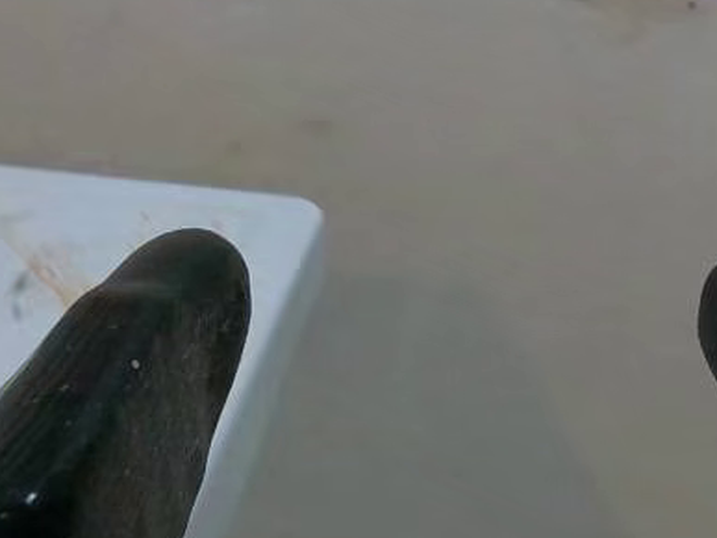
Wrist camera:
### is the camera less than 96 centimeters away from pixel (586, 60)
Yes

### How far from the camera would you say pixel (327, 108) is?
Roughly 62.1 centimeters

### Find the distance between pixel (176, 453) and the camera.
Roughly 8.3 centimeters

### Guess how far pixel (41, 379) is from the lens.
Roughly 7.0 centimeters

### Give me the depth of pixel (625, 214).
Roughly 62.2 centimeters

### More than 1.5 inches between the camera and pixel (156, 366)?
Yes

